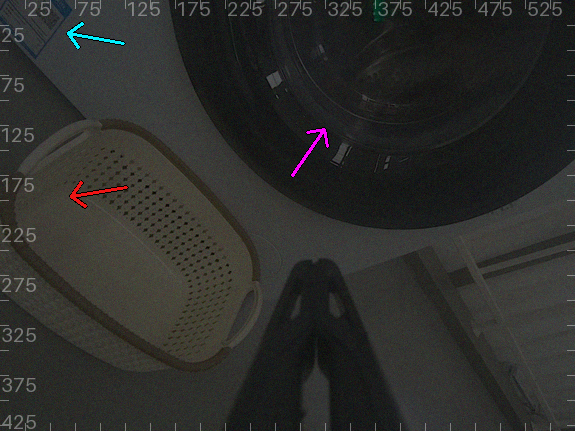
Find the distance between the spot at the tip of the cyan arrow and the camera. 463 millimetres
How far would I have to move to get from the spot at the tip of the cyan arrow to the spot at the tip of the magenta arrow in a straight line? 341 millimetres
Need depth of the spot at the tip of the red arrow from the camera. 497 millimetres
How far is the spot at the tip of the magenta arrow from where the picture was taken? 444 millimetres
